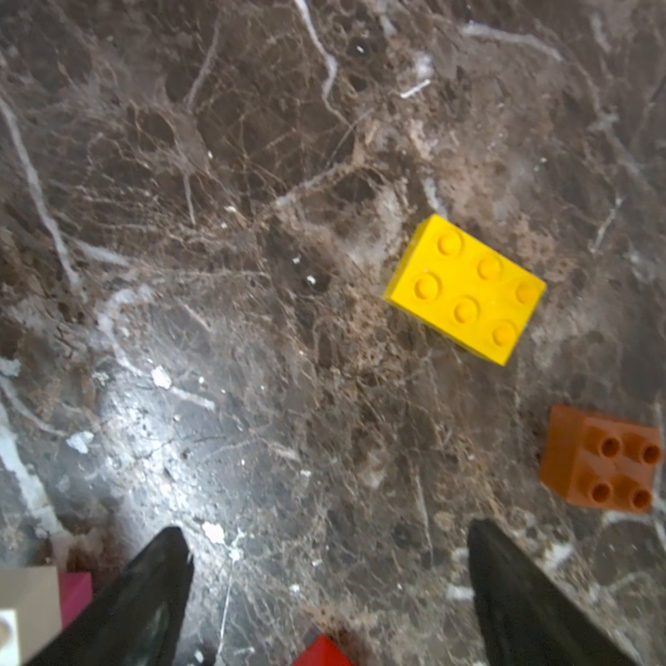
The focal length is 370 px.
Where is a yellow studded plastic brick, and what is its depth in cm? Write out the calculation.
Position in the image: (457, 283)
Endpoints: (405, 253), (525, 326)
Apparent size = sqrt((525 - 405)**2 + (326 - 253)**2) = 140 px
True size ~ 4.9 cm
Distance from the camera = focal length * true size / apparent size = 370 * 4.9 / 140 = 13.0 cm
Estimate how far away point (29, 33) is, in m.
0.137
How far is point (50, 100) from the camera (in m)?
0.139
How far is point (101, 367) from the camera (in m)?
0.147
